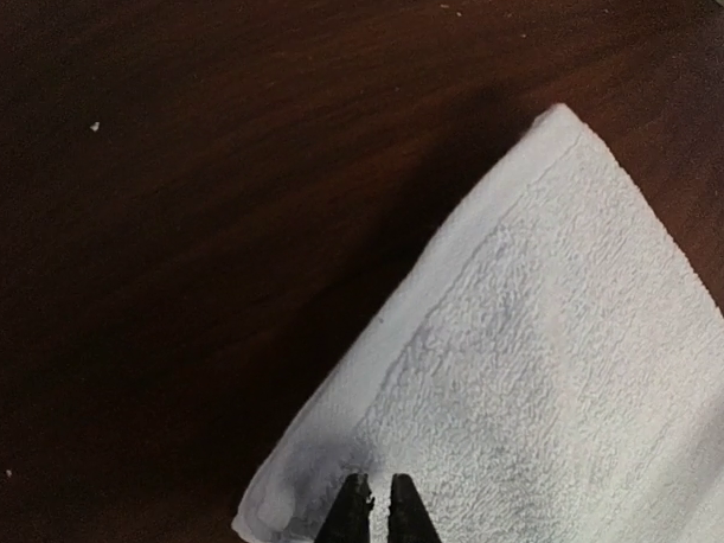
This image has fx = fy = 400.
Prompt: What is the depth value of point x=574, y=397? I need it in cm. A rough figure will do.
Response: 12 cm.

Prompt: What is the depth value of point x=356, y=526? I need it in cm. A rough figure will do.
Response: 7 cm.

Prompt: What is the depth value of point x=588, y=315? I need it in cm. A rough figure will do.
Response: 12 cm.

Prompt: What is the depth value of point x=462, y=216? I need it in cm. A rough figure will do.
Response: 11 cm.

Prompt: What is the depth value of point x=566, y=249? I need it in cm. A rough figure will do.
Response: 12 cm.

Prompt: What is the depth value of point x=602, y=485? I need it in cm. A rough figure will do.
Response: 12 cm.

